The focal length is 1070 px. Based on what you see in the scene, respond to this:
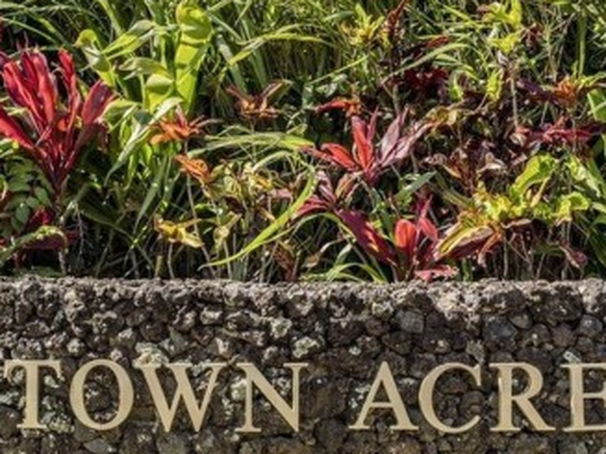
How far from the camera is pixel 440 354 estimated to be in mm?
3403

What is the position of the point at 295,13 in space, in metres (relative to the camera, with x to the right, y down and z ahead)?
(-0.04, -0.85, 4.35)

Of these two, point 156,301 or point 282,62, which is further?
point 282,62

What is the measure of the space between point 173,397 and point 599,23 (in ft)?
7.30

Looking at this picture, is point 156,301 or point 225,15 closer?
point 156,301

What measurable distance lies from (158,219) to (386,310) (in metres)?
0.93

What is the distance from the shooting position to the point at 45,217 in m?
3.86

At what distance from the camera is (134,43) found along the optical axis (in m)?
4.17

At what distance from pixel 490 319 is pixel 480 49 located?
1.34 m

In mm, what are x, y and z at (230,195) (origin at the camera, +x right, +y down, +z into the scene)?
(-262, -113, 3849)

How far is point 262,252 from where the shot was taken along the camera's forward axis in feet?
13.0

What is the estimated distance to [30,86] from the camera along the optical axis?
372 centimetres

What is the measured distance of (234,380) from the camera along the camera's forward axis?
10.9 ft

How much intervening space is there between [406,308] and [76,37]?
1.99 m

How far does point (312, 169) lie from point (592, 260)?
3.90 feet

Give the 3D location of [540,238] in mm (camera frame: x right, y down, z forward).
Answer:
(881, 44, 4127)

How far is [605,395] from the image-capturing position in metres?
3.45

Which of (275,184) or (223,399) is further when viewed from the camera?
(275,184)

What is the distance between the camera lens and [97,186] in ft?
13.1

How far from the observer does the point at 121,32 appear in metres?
4.36

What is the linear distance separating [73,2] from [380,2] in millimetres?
1269
